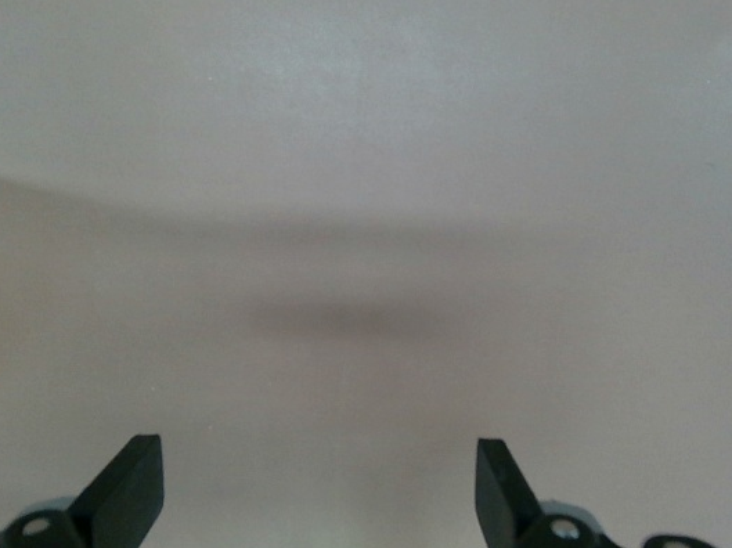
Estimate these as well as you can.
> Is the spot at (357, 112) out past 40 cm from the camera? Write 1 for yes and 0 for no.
1
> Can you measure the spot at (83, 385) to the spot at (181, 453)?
14 cm
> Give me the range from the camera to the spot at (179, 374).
60 cm
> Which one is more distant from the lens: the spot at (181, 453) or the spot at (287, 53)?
the spot at (181, 453)
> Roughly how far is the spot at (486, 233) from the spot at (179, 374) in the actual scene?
36 cm
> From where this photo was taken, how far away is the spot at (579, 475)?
64 cm
